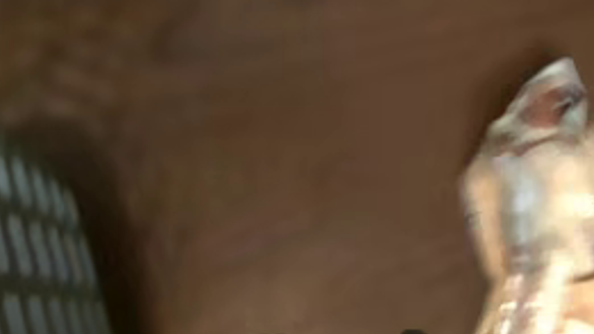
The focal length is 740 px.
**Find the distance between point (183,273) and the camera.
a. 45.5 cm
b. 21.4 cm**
a

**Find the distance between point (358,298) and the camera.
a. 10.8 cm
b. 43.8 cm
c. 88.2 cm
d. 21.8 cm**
b

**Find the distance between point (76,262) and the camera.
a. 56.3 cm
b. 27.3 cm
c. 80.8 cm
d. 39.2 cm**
d

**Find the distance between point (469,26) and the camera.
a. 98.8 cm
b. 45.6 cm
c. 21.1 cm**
b

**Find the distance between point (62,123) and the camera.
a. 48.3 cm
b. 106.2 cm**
a

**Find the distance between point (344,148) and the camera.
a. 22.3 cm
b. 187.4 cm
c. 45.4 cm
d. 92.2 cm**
c

